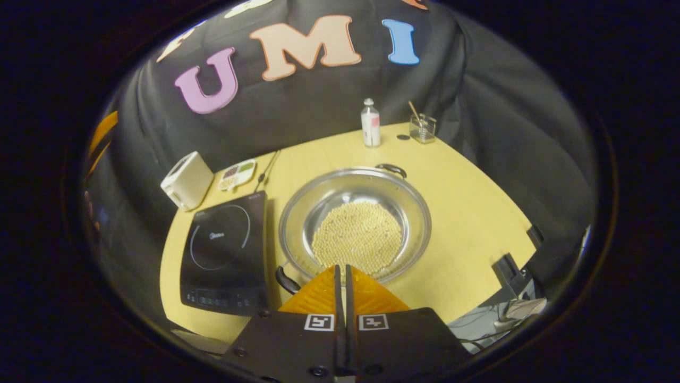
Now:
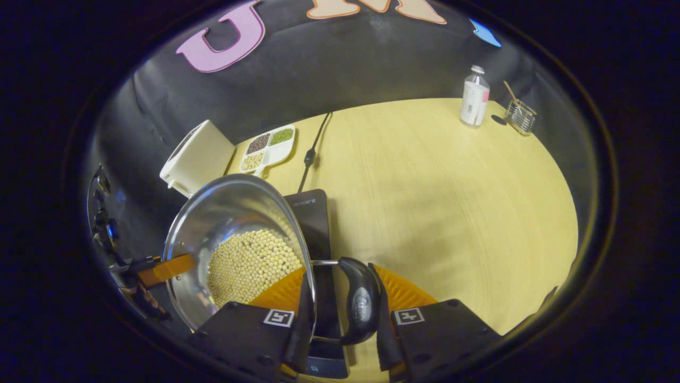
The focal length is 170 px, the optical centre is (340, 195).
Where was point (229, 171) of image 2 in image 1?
[210, 189]
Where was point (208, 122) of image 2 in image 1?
[196, 153]
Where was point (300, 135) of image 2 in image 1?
[258, 166]
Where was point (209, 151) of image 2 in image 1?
[196, 176]
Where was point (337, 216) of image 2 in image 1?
[273, 210]
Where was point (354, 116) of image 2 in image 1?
[293, 151]
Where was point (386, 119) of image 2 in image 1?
[312, 152]
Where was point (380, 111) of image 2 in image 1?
[310, 146]
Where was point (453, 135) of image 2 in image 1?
[355, 155]
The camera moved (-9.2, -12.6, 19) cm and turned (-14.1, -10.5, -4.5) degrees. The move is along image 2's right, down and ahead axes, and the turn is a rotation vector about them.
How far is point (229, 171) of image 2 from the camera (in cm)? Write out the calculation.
Same point in image 1: (210, 189)
Lens distortion: too large to triangulate
Depth ≈ 42.7 cm
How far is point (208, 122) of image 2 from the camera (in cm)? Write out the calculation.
Same point in image 1: (196, 153)
Lens distortion: too large to triangulate
Depth ≈ 33.5 cm
